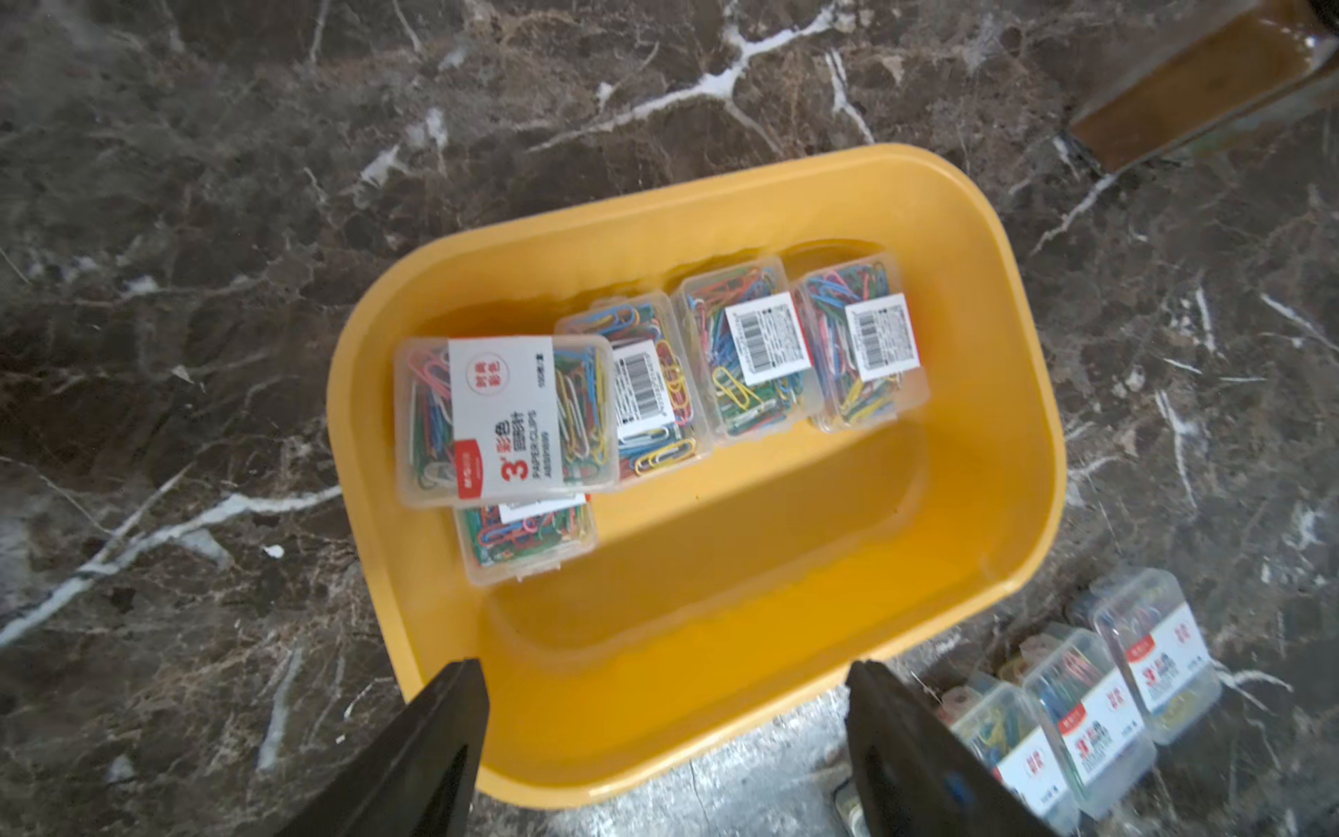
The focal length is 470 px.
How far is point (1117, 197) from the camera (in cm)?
28.5
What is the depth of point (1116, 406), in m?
0.28
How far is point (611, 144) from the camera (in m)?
0.22
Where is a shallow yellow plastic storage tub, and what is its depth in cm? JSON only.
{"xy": [778, 562], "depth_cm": 22.0}
